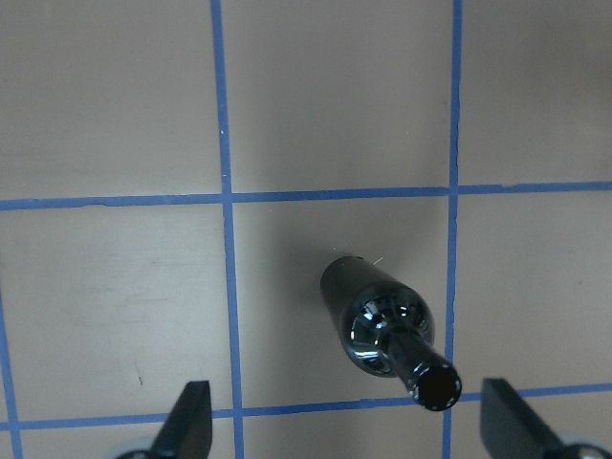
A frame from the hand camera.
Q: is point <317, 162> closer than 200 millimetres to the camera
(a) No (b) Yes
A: a
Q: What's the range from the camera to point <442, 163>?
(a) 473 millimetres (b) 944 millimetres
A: a
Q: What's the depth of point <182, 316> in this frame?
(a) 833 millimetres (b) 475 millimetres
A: b
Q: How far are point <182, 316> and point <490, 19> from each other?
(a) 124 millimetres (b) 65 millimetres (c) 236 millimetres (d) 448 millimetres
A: d
